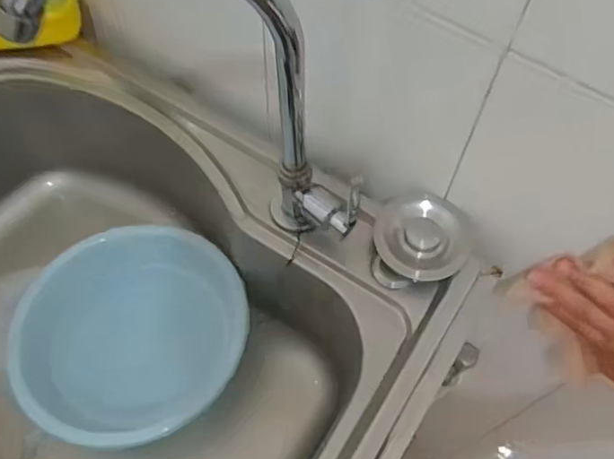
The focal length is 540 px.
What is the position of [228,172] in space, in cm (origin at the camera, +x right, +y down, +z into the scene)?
(-7.2, -5.3, 50.9)

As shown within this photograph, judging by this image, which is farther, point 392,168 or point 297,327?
point 297,327

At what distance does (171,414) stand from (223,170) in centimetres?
23.4

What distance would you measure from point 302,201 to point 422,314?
13.8cm

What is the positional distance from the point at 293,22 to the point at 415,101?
17.2 centimetres

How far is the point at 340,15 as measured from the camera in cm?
43.4

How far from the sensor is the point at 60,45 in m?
0.584

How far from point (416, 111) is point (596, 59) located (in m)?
0.181

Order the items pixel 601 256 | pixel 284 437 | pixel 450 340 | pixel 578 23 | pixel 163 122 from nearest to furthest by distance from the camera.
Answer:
pixel 601 256
pixel 450 340
pixel 578 23
pixel 163 122
pixel 284 437

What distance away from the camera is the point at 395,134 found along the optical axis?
478 millimetres

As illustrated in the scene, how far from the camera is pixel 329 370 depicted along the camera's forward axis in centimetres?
56.5

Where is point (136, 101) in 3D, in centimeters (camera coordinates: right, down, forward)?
(-17.5, -13.3, 57.4)

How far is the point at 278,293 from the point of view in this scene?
1.876 ft

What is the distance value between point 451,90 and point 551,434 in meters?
0.776

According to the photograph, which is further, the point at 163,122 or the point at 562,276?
the point at 163,122

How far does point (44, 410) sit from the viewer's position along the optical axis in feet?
1.675

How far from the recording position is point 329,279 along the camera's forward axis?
0.477 meters

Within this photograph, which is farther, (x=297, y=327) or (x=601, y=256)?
(x=297, y=327)

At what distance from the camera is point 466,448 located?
104.3 cm

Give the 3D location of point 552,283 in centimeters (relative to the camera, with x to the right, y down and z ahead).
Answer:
(21.3, 4.7, 45.5)

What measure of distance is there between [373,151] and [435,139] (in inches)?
2.36

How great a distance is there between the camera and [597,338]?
443 millimetres

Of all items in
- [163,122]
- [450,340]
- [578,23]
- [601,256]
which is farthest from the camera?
[163,122]
